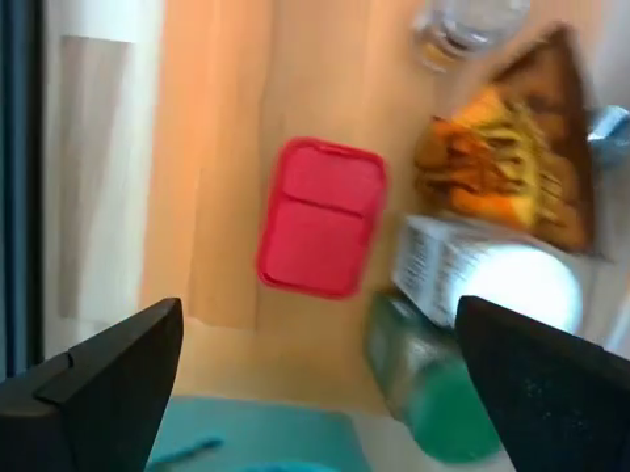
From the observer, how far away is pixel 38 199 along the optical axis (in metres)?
0.24

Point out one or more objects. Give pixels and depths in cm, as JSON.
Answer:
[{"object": "small red box", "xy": [320, 215], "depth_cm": 17.8}, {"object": "brown packet", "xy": [516, 156], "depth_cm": 19.1}]

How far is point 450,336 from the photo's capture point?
7.18 inches

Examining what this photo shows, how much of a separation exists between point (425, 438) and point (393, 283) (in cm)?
11.4

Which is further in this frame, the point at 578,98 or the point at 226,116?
the point at 226,116

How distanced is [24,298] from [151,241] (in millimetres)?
82

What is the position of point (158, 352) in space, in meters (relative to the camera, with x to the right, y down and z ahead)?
(-0.033, 0.025, 0.087)

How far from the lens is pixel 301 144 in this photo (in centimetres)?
17.3

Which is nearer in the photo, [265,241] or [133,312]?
[265,241]

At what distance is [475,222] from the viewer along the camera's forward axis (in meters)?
0.20

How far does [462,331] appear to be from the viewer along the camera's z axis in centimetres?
10.8

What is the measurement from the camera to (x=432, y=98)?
0.831ft

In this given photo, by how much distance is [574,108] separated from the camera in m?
0.19

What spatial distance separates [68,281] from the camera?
10.12 inches

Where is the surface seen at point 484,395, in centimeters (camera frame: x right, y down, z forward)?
(3.8, 3.6, 9.8)

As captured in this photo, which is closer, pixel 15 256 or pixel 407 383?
pixel 407 383

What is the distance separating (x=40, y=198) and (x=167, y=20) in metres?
0.13

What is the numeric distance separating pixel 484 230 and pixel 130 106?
203 mm
